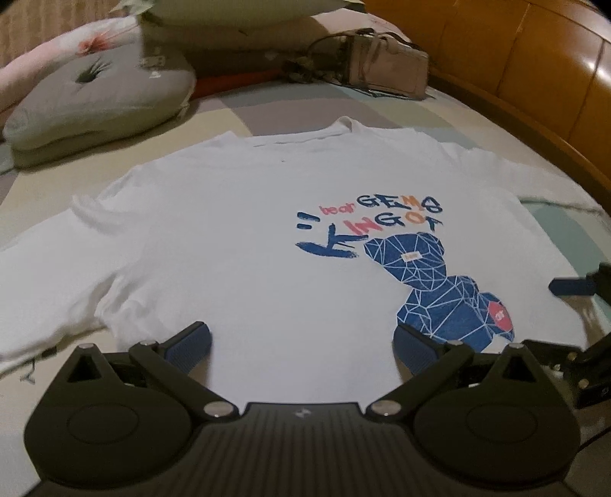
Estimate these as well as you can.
Determine whether the grey cushion near (99,99) or the white long-sleeved shirt near (236,244) is closer to the camera.
Answer:
The nearer one is the white long-sleeved shirt.
Find the distance between the point at (493,311) and the camera.
Answer:
The depth is 0.167m.
Estimate the camera's range to the point at (228,246).
Answer:
The point at (228,246) sits about 0.184m away.
What depth does the camera see the point at (140,173) at?
Answer:
The depth is 0.226m.
Distance of the point at (398,394) from the lens?
Answer:
0.065m from the camera.
Find the depth of the point at (515,166).
Answer:
Around 0.373m.
